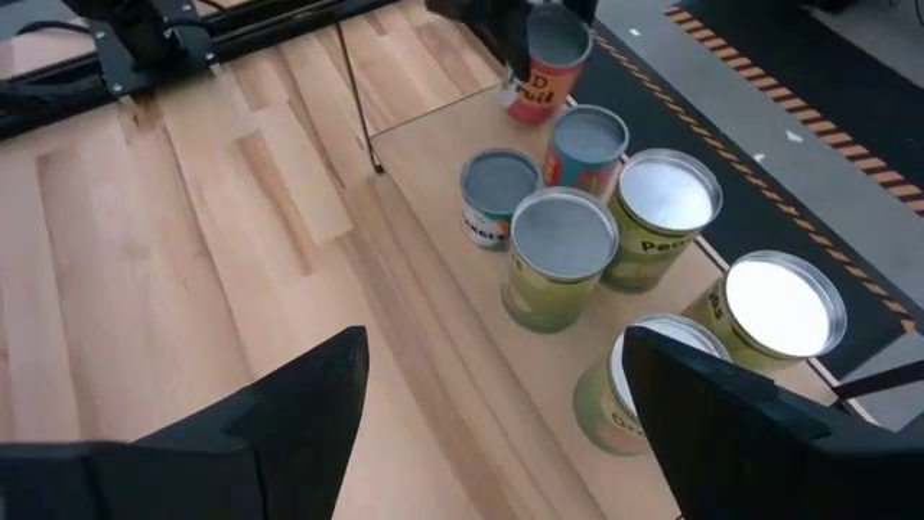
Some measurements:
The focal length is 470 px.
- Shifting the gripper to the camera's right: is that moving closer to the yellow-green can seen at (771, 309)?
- Yes.
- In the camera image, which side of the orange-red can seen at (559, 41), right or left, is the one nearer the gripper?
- Left.
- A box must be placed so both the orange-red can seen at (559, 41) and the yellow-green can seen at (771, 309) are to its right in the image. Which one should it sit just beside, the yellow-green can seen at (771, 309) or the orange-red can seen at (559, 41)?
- The orange-red can.
